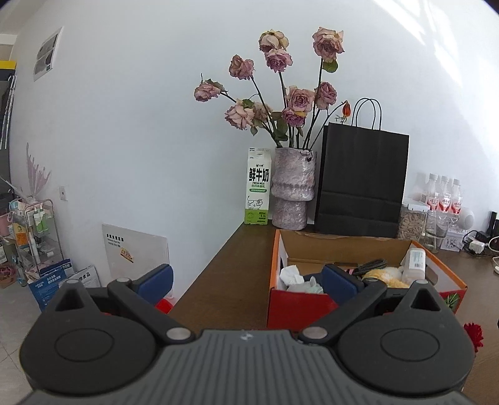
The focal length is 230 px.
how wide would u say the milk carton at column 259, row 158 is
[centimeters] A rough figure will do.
7 cm
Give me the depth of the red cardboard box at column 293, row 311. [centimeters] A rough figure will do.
27 cm
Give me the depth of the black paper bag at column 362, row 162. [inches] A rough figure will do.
24 in
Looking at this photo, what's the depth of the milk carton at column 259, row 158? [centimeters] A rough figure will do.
69 cm
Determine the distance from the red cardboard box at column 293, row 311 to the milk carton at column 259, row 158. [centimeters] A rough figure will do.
50 cm
